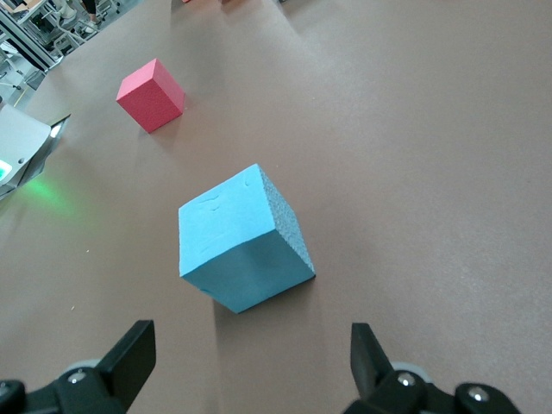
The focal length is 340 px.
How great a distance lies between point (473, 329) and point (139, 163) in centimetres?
40.4

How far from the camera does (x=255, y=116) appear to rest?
37.1cm

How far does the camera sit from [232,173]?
1.076 ft

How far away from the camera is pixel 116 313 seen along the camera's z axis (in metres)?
0.29

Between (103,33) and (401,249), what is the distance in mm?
1260

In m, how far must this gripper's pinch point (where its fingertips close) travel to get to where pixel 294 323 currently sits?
0.05

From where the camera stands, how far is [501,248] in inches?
7.08

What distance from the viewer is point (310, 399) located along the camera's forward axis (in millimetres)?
178

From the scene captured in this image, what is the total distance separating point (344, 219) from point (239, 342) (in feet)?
0.36

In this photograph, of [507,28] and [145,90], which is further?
[145,90]

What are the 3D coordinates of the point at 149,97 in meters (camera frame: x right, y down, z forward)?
(-0.167, -0.144, 0.433)

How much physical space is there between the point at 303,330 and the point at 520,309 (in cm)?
11.4

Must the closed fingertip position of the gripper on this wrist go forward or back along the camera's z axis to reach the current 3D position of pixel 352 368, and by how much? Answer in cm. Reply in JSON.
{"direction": "back", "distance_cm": 2.0}

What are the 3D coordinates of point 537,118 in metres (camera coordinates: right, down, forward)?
(0.169, -0.059, 0.215)

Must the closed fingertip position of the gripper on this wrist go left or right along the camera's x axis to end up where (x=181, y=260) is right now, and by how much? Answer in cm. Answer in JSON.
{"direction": "left", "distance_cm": 4.6}

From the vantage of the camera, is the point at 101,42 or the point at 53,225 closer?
the point at 53,225

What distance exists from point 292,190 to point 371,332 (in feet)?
0.52

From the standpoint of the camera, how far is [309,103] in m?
0.34

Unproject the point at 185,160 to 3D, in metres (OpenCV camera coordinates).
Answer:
(-0.107, -0.054, 0.382)

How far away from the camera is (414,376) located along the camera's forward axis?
0.337 ft

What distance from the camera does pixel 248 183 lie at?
210mm

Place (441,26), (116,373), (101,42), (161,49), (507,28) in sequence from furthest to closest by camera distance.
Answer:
(101,42)
(161,49)
(441,26)
(507,28)
(116,373)

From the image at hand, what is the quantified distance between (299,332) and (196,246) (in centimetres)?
8.2

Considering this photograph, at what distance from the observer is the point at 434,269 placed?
189mm

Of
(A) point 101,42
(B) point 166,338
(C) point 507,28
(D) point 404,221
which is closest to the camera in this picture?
(D) point 404,221

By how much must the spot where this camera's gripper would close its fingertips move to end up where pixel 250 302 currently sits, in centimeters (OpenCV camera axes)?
(-0.8, 0.3, 6.0)
